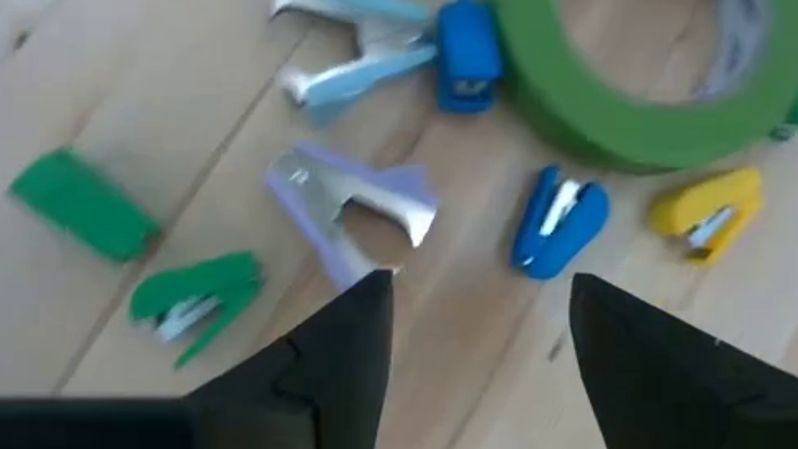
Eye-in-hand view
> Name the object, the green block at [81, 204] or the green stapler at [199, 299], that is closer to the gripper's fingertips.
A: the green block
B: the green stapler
B
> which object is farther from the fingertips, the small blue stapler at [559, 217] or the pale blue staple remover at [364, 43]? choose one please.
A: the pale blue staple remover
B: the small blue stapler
A
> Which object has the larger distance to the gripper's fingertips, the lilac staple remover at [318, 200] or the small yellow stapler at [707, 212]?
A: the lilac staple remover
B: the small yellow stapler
B
